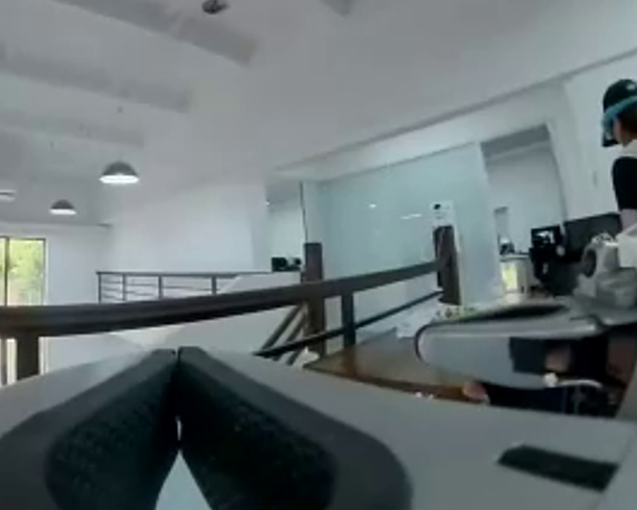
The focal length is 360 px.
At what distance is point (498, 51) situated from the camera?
3065 mm

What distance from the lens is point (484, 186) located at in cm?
503.4

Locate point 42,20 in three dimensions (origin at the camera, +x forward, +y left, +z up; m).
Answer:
(2.600, 2.860, 2.560)

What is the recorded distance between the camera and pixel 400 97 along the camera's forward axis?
3.630m

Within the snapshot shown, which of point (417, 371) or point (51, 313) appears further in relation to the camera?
point (417, 371)

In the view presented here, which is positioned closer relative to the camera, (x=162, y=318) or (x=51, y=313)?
(x=51, y=313)

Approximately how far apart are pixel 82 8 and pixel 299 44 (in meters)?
2.683

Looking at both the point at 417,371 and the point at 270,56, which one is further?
the point at 270,56

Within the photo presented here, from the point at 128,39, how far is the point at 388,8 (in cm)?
307.2

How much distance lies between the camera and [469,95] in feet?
10.682

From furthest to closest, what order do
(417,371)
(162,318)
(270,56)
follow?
(270,56) > (417,371) > (162,318)

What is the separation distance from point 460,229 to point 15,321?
5269 millimetres

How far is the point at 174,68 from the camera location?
4.275 metres

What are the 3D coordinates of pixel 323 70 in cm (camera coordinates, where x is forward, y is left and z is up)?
(406.0, -16.1, 214.2)

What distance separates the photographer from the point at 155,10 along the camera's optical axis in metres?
3.110

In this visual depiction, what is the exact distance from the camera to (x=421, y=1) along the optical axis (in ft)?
11.079

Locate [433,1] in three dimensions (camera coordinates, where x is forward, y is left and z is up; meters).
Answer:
(3.316, -1.361, 2.463)

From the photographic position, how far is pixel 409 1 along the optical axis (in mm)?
3443

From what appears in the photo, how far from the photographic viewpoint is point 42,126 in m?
4.277

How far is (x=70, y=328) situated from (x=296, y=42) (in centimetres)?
449.7

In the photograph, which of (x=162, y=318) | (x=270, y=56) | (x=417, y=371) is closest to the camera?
(x=162, y=318)

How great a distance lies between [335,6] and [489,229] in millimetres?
3395

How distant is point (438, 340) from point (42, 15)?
14.813 ft
